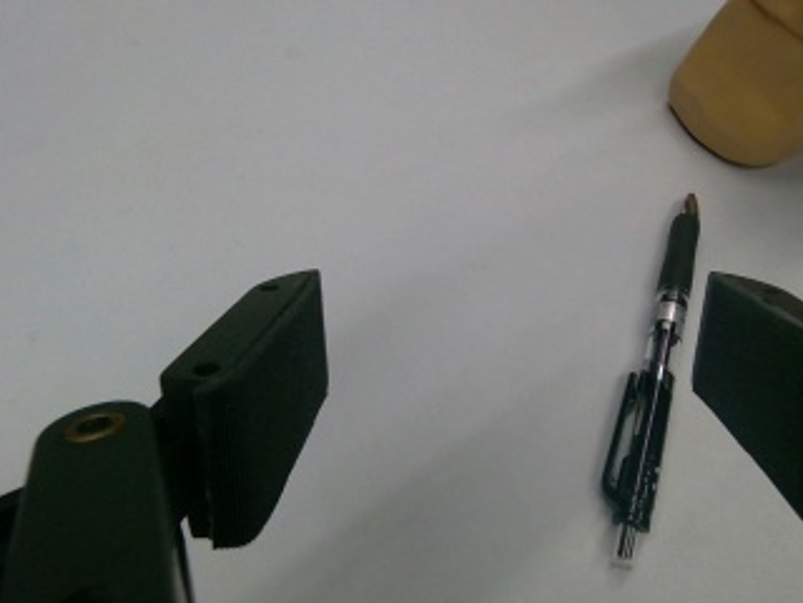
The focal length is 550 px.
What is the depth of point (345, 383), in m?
0.166
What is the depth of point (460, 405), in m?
0.169
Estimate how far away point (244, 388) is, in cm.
7.2
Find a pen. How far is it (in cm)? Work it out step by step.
Pixel: (633, 458)
Opposite edges: (632, 374), (674, 381)
Apparent size = sqrt((674 - 632)**2 + (381 - 374)**2) = 43 px
Physical size ~ 1.3 cm
Distance from the camera = focal length * physical size / apparent size = 550 * 1.3 / 43 = 16.6 cm
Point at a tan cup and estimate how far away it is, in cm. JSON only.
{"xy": [784, 59], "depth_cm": 20.9}
